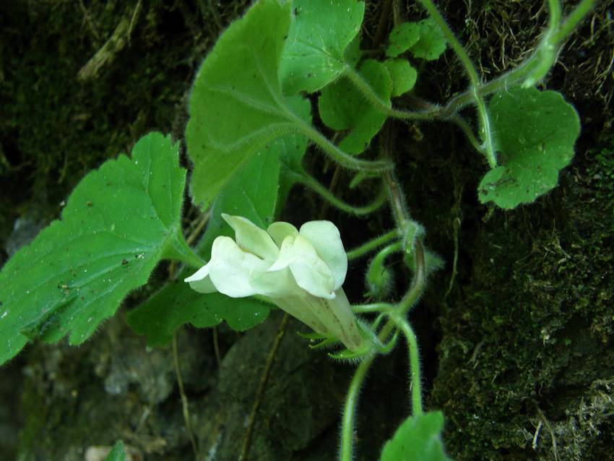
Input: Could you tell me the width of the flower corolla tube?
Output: 15 mm
